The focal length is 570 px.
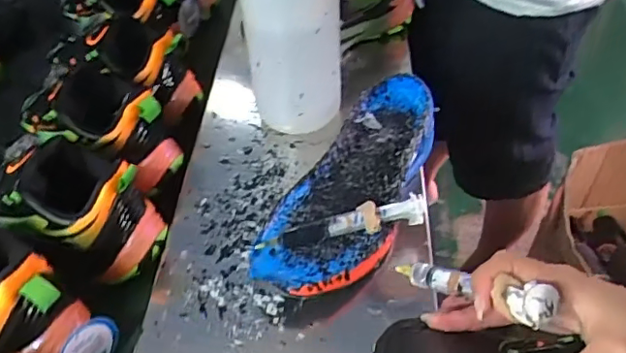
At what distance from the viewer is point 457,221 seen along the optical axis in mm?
1433

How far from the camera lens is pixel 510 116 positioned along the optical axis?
0.832 meters

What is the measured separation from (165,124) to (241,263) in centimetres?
18.6

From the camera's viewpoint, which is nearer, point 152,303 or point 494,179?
point 152,303

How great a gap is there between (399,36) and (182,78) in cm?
28.7

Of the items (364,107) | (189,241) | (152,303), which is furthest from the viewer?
(364,107)

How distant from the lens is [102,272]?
1.674ft

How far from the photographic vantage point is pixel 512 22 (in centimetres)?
73.9

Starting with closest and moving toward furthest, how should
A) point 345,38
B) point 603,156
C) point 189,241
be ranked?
1. point 189,241
2. point 345,38
3. point 603,156

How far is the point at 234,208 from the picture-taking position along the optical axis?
0.541 meters

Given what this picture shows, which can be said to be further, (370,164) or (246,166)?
(246,166)

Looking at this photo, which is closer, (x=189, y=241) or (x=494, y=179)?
(x=189, y=241)

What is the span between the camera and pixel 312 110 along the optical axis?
1.956ft

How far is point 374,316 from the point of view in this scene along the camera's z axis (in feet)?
1.502

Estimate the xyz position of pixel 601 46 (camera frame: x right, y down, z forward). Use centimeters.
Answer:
(75.4, -34.1, 148.1)

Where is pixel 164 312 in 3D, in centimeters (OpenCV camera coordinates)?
(-12.1, 11.1, 46.2)

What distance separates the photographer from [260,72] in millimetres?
557

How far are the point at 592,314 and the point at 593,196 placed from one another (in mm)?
766

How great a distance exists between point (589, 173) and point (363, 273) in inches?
25.18

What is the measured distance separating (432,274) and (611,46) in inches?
53.99

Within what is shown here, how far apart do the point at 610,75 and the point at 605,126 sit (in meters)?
0.175

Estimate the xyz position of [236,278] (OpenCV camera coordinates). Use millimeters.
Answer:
(-65, 87, 484)

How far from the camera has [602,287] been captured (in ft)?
1.149
